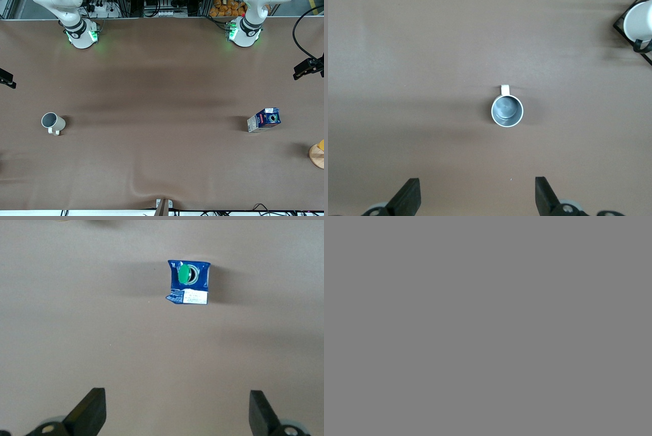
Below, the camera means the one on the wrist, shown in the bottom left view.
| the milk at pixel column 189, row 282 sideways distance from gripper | right: 0.3 centimeters |
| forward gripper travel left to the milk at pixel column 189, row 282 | 24.7 centimeters |
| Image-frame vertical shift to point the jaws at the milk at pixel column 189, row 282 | up |
